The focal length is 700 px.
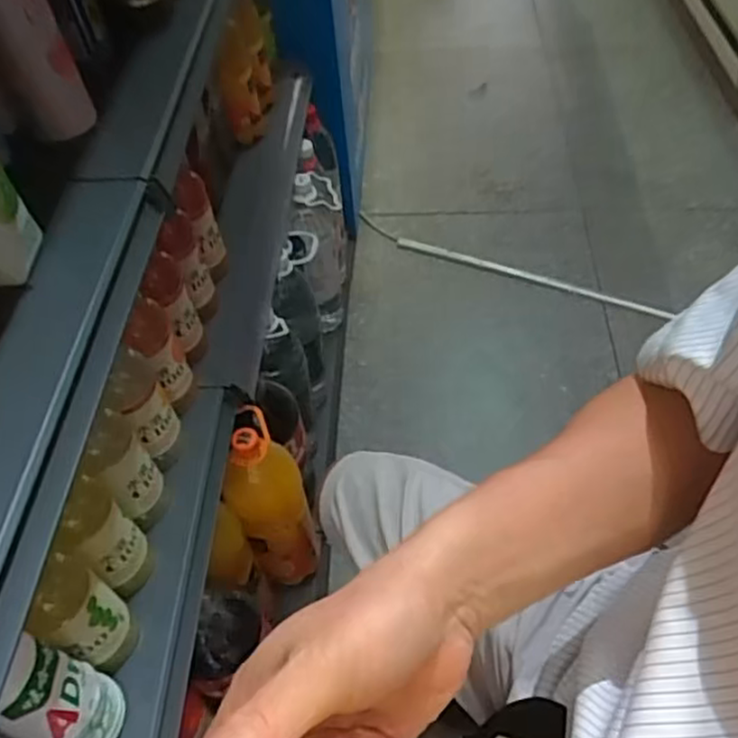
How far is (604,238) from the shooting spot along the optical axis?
1486 mm

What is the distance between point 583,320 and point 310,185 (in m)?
0.657

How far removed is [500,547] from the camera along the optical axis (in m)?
0.303

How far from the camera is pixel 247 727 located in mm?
221

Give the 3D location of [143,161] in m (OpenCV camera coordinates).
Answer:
(-0.204, -0.189, 0.646)

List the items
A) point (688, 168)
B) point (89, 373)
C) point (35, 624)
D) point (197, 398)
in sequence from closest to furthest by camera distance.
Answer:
point (35, 624) → point (89, 373) → point (197, 398) → point (688, 168)

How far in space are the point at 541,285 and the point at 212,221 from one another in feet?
2.745

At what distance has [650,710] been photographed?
0.304m

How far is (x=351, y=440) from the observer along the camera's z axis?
4.330ft

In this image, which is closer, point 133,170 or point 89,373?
point 89,373

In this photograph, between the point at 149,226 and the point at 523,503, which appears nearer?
the point at 523,503

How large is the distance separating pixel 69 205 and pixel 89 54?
184 mm

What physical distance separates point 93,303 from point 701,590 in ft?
1.485

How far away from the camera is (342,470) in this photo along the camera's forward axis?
2.349 ft

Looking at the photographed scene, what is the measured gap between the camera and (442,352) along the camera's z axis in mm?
1407

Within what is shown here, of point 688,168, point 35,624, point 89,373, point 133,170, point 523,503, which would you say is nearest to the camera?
point 523,503

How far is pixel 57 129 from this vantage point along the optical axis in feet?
1.866

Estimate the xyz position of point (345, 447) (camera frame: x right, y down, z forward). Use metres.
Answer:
(-0.042, 0.149, 1.313)

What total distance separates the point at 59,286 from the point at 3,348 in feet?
0.197

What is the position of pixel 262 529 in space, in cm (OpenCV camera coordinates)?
(-12.7, 19.4, 84.7)

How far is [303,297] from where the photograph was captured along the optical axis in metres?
1.072

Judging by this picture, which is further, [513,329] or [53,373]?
[513,329]

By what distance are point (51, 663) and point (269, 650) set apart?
0.274 meters
